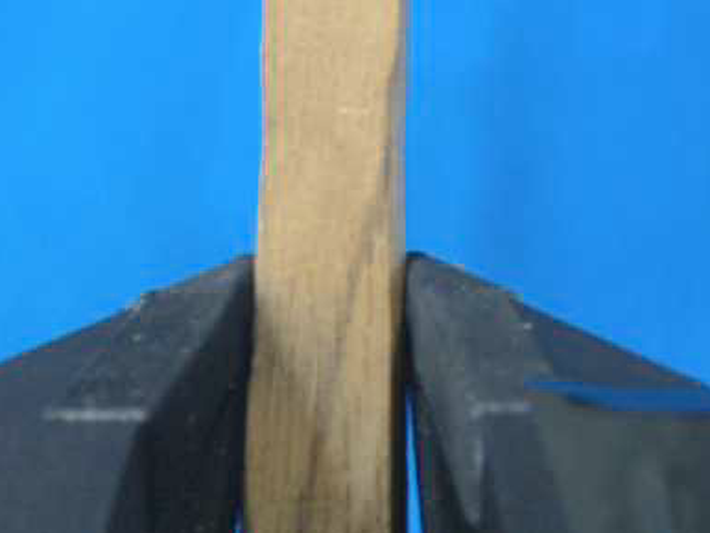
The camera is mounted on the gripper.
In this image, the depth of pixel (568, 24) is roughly 332 mm.
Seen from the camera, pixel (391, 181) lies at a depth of 132 mm.
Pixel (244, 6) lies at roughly 351 mm from the camera.
